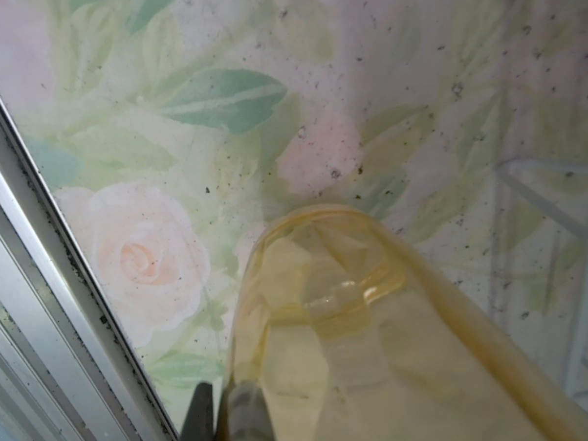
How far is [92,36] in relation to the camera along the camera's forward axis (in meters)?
0.115

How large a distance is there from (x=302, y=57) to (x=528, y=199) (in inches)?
5.47

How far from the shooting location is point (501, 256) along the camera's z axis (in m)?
0.213

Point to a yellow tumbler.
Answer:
(371, 334)

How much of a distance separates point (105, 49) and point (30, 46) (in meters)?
0.030

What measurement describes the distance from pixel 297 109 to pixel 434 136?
0.067 m

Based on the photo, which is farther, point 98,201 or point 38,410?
point 38,410

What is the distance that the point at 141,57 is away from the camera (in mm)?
123

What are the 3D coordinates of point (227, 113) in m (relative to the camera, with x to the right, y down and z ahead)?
(-0.030, -0.044, 0.141)

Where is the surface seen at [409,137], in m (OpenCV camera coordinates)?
(0.051, -0.037, 0.168)

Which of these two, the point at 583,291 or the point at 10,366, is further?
the point at 583,291

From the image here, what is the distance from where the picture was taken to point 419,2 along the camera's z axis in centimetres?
14.4

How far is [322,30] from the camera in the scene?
13.8cm

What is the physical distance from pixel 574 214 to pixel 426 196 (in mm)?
84

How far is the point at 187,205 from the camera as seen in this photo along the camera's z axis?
0.154 meters

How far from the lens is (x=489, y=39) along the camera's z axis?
15.8 centimetres

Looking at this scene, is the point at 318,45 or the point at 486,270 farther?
the point at 486,270

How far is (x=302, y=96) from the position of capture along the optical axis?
0.147m
